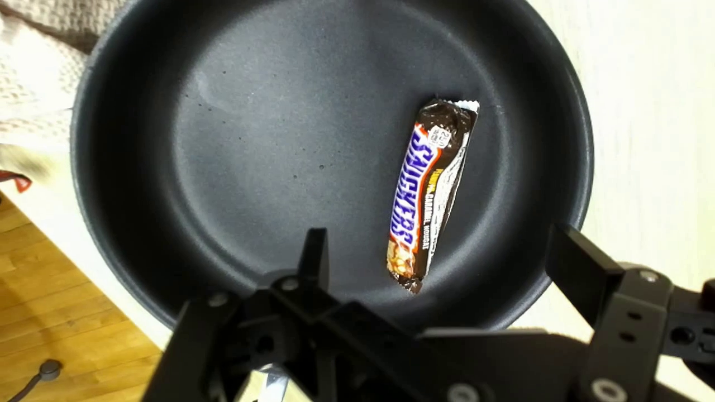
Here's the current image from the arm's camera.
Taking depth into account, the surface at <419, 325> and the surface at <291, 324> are 8.8 in apart.
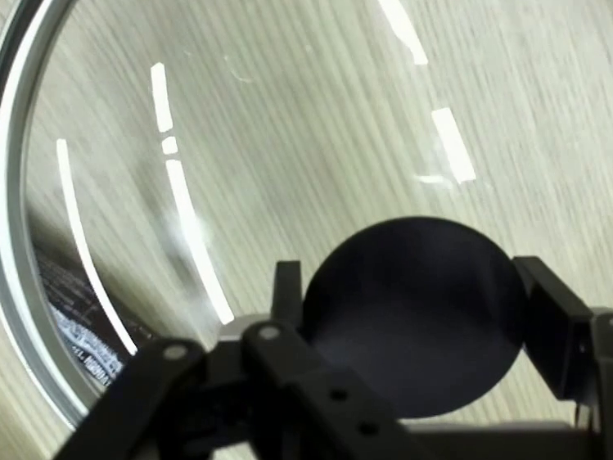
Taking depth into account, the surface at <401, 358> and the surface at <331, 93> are 5.6 in apart.
